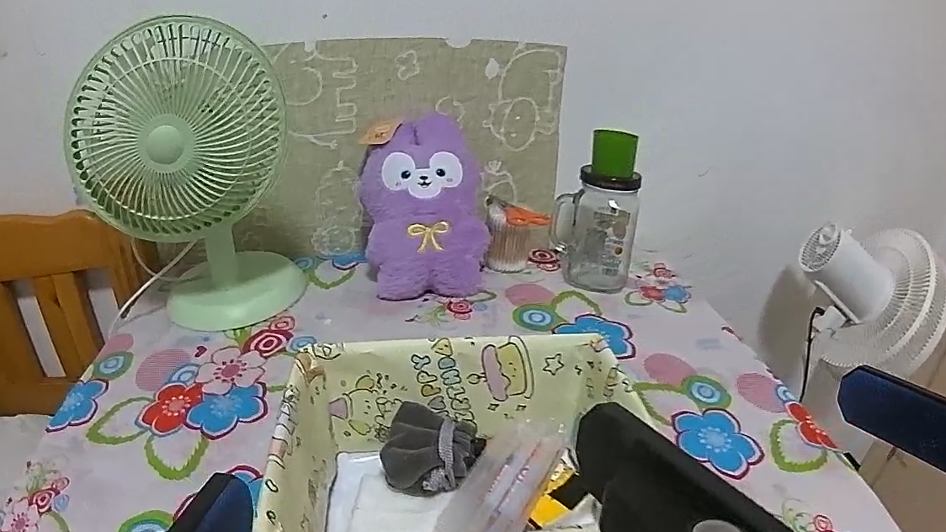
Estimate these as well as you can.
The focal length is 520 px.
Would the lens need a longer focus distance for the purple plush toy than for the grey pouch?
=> yes
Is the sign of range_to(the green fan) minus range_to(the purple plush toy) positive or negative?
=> negative
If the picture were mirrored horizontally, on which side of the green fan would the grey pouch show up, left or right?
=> left
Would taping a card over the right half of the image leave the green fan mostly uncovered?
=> yes
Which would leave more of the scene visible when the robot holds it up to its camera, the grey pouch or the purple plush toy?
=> the grey pouch
